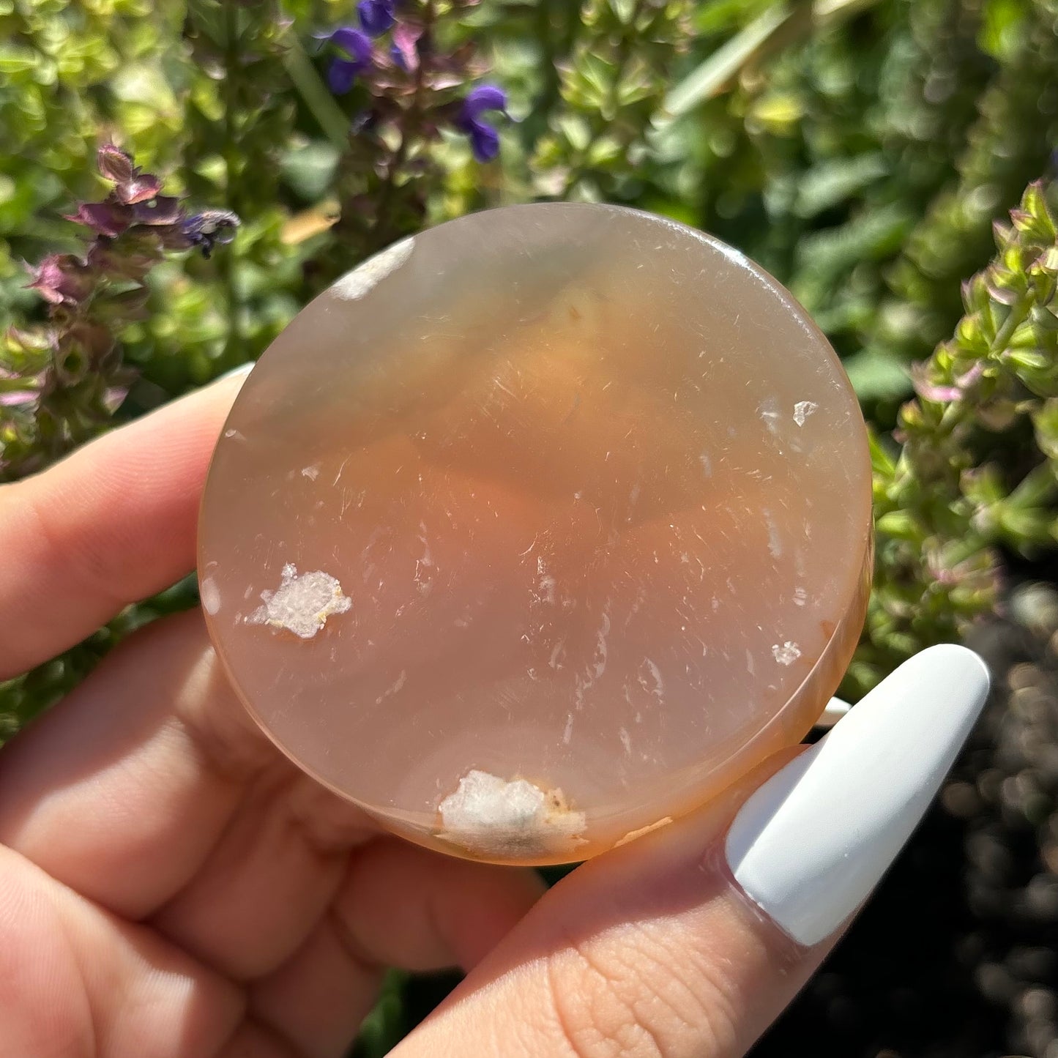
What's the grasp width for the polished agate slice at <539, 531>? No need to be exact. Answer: Something like 6 centimeters.
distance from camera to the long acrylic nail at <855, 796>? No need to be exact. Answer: The depth is 14 centimeters.
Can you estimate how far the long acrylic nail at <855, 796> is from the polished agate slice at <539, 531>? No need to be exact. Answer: They're about 4 centimeters apart.
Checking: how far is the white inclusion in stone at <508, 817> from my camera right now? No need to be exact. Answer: It's roughly 14 centimeters from the lens.
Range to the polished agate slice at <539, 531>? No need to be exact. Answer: Roughly 15 centimeters.
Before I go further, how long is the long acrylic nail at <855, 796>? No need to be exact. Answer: Probably 3 centimeters.
